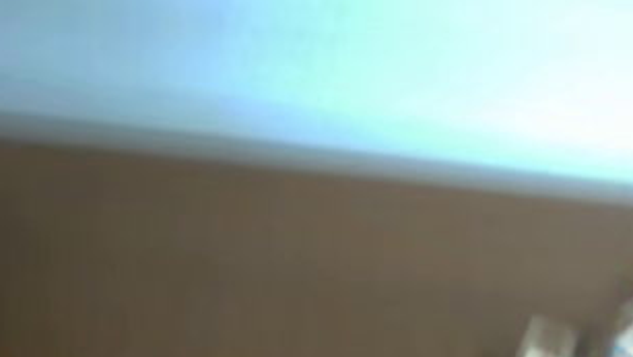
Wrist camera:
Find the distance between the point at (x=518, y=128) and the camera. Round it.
61 cm
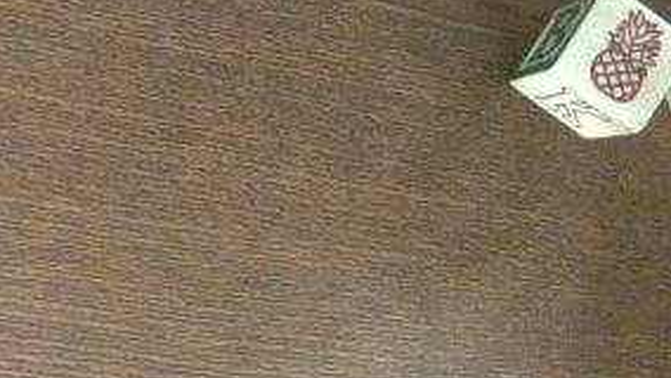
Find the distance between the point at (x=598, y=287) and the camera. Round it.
25 cm
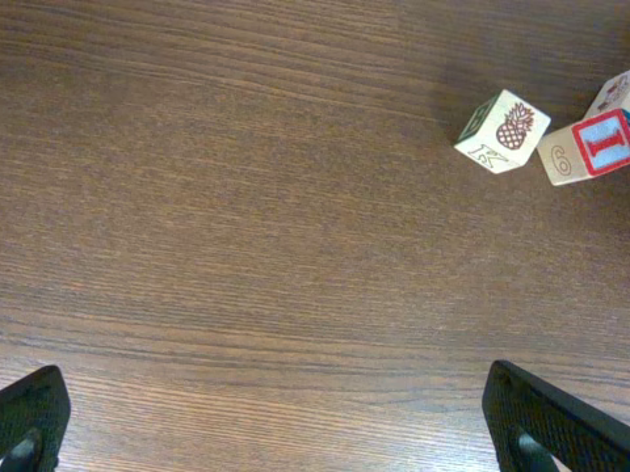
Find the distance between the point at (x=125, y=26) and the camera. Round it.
24 cm
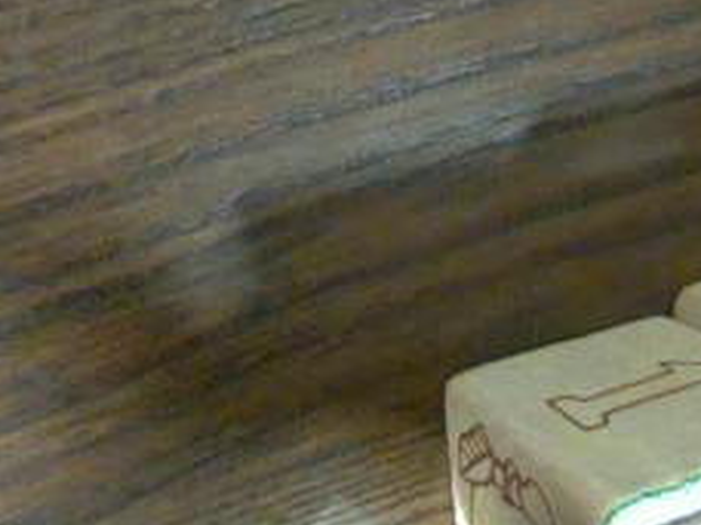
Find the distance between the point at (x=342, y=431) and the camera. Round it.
10 cm
